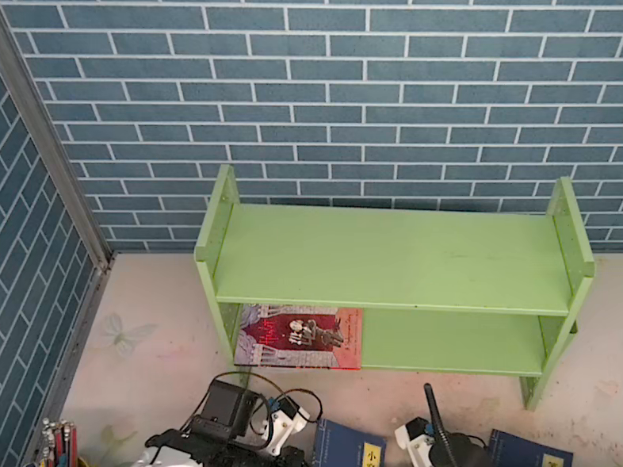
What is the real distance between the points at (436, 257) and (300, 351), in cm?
26.1
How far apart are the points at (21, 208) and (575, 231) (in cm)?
90.0
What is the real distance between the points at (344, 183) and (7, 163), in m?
0.580
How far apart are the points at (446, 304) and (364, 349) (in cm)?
19.1
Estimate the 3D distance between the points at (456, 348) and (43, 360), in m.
0.752
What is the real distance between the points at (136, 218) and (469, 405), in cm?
77.9
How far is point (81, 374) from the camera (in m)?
1.077
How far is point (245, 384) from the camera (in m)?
1.039
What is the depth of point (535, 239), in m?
0.886
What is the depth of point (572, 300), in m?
0.777
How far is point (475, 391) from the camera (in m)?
1.035
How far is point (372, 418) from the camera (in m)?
0.998
